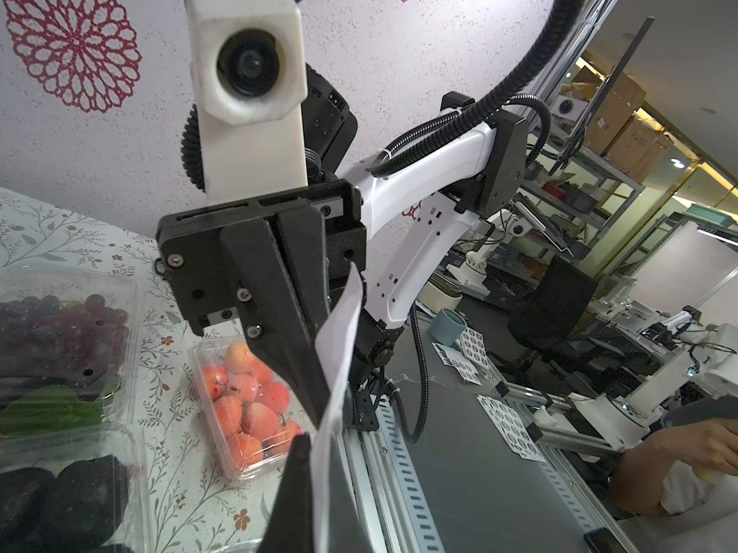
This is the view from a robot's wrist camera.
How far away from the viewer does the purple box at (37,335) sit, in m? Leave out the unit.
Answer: 0.25
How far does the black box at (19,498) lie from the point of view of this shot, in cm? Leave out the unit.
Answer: 18
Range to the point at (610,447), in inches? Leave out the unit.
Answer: 36
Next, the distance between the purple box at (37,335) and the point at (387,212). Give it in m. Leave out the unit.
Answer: 0.35
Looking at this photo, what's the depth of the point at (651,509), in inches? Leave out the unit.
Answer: 31
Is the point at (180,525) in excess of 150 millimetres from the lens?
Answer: Yes
